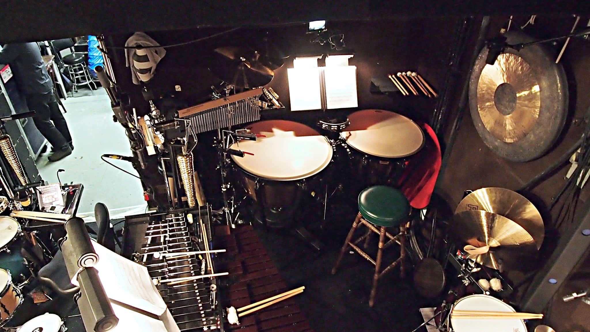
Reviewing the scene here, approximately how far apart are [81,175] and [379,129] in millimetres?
3940

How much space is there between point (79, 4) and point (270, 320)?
7.57 feet

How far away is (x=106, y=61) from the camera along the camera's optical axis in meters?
3.09

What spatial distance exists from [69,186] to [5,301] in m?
1.09

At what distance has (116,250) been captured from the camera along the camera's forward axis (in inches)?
135

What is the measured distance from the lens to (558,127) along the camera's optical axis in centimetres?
225

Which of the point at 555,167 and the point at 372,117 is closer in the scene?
the point at 555,167

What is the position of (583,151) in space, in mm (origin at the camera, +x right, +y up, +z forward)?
(1659, 84, 2219)

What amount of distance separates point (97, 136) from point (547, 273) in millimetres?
5970

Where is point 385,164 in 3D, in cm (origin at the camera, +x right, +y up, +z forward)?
(82, 2, 347)

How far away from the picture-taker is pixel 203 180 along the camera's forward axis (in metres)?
4.04

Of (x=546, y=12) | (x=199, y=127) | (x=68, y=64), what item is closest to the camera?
(x=546, y=12)

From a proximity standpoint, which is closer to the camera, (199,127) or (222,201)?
(199,127)

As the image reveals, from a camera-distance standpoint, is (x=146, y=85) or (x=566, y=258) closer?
(x=566, y=258)

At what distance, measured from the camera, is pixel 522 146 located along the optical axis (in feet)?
8.46

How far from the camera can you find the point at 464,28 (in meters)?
3.32

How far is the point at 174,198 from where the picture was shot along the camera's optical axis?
3.51 m

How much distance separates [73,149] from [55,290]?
3.41 metres

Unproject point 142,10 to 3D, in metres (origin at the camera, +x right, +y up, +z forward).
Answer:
(-0.48, 0.49, 1.21)

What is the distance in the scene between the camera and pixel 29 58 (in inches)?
181

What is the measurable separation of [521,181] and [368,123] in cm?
148

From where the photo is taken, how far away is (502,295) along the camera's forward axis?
118 inches

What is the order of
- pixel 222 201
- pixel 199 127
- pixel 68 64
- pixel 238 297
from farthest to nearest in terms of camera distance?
pixel 68 64, pixel 222 201, pixel 199 127, pixel 238 297
